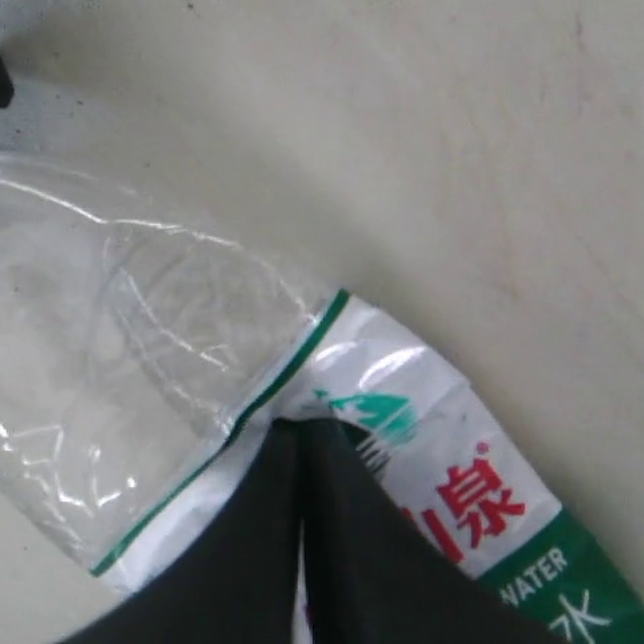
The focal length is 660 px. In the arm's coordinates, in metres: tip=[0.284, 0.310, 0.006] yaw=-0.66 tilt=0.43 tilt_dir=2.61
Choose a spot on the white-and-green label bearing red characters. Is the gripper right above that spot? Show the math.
White-and-green label bearing red characters: pixel (485, 498)
Where the gripper would land: (318, 457)
Offset right in the picture ≈ 0.032 m
Offset up in the picture ≈ 0.008 m (measured parallel to the ground, though from here the point appears below the landing spot)
Picture right, in the arm's axes = (cos(yaw), sin(yaw)) = (cos(-0.66), sin(-0.66)) = (0.790, -0.613)
Picture up, in the arm's axes = (-sin(yaw), cos(yaw)) = (0.613, 0.790)
Move = offset right × picture right + offset up × picture up = 0.032 × (0.790, -0.613) + 0.008 × (0.613, 0.790) = (0.030, -0.013) m
Target = tip + move = (0.284, 0.310) + (0.030, -0.013) = (0.314, 0.297) m
Length of the move = √(0.030² + (-0.013)²) = 0.033 m
Lined up (within 0.02 m)? 0.033 ≥ 0.02, so no
